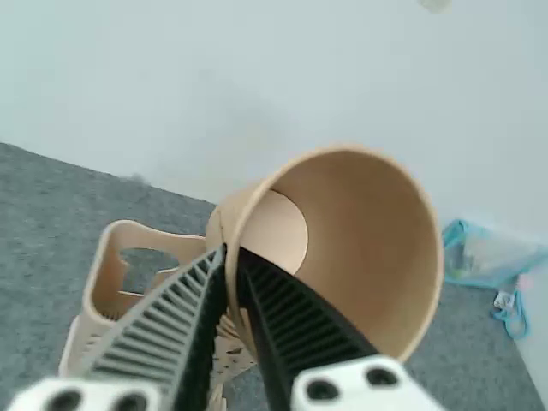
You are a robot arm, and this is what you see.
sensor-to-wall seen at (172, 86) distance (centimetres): 43.1
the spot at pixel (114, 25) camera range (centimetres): 38.3
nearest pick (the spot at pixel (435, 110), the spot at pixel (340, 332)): spot at pixel (340, 332)
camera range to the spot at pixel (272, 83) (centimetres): 44.5
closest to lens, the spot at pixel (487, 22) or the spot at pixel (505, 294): spot at pixel (487, 22)
